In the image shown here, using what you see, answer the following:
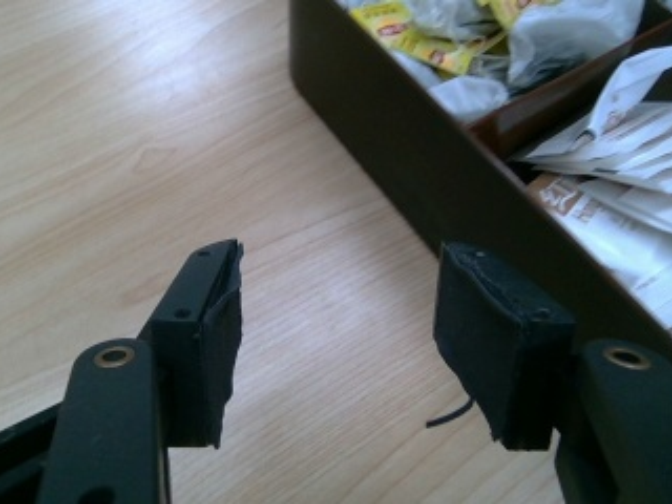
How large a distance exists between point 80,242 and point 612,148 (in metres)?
0.212

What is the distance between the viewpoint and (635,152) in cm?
17.5

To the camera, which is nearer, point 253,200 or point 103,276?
point 103,276

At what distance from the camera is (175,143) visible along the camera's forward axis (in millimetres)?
209

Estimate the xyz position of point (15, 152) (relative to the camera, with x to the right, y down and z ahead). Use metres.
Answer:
(-0.148, -0.046, 0.199)

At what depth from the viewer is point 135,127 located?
0.691ft

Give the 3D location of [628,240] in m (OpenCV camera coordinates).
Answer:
(0.105, -0.004, 0.172)

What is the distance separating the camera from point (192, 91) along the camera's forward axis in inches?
8.82

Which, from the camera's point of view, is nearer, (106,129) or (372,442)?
(372,442)

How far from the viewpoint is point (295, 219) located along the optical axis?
0.642 feet

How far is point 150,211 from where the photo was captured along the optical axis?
191 mm

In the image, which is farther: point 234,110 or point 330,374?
point 234,110

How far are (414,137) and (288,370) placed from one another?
0.315 ft

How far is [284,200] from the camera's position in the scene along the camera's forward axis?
0.200 m

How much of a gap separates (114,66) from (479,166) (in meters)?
0.193

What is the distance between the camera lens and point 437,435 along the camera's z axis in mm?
162

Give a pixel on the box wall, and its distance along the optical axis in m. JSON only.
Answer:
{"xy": [402, 137], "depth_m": 0.172}

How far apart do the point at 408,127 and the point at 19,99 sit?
0.191 metres
